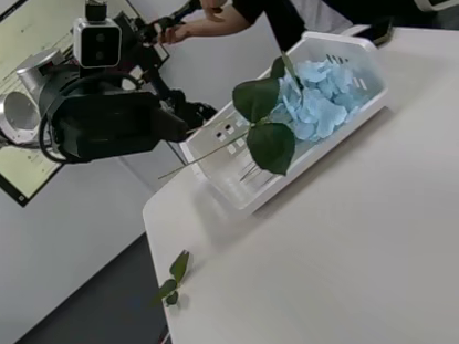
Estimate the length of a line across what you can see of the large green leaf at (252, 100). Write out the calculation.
Real span ≈ 7.7 cm
Edge pixels: (233, 100), (277, 100)
Span in the image = 277 - 233 = 44 px
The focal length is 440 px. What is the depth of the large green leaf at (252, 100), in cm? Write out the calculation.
Depth = focal length * real span / span in the image = 440 * 7.7 / 44 = 77.0 cm
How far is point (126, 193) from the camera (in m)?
2.669
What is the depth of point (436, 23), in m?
1.303
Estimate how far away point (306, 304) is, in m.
0.585
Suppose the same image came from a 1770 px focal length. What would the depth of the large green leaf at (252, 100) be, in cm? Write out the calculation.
Depth = focal length * real span / span in the image = 1770 * 7.7 / 44 = 309.8 cm
